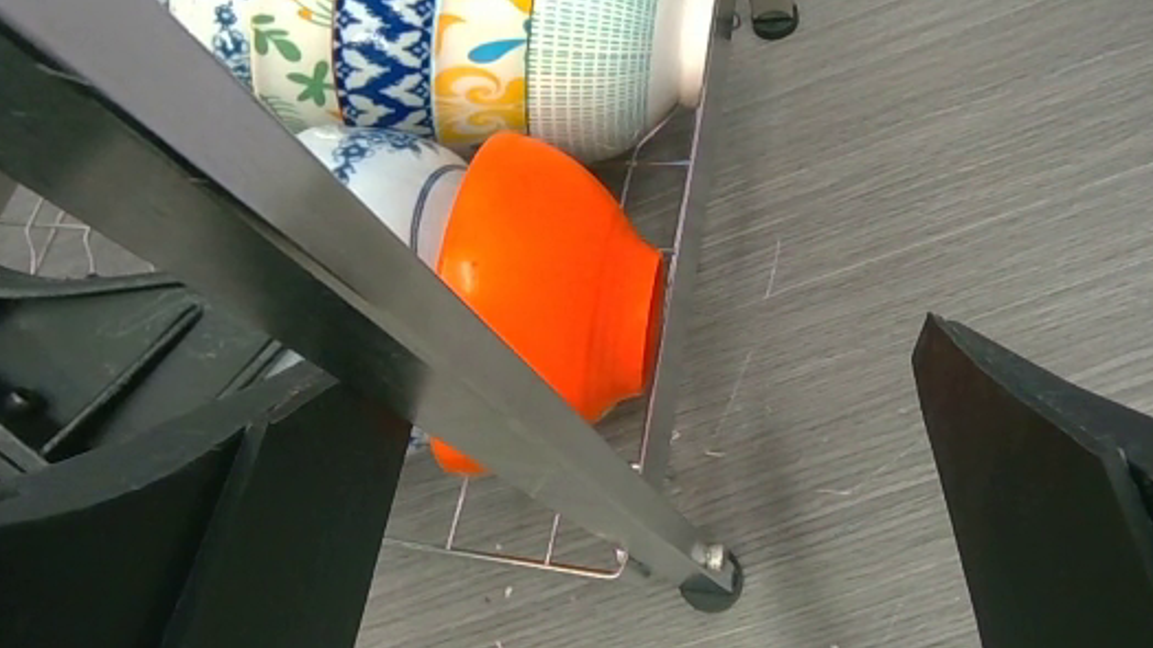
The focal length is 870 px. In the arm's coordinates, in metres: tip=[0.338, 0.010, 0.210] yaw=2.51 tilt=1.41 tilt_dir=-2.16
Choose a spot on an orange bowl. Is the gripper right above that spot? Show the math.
Orange bowl: pixel (545, 258)
Spot straight below the gripper: (798, 548)
Offset right in the image ≈ -0.053 m
Offset up in the image ≈ 0.059 m
Image right, in the arm's axes = (cos(yaw), sin(yaw)) = (cos(2.51), sin(2.51)) = (-0.807, 0.590)
Image up, in the arm's axes = (-sin(yaw), cos(yaw)) = (-0.590, -0.807)
Move = offset right × image right + offset up × image up = -0.053 × (-0.807, 0.590) + 0.059 × (-0.590, -0.807) = (0.008, -0.079) m
New position = tip + move = (0.338, 0.010) + (0.008, -0.079) = (0.346, -0.069) m
Length of the move = √(0.008² + (-0.079)²) = 0.079 m
Lined up (within 0.02 m)? 0.079 ≥ 0.02, so no
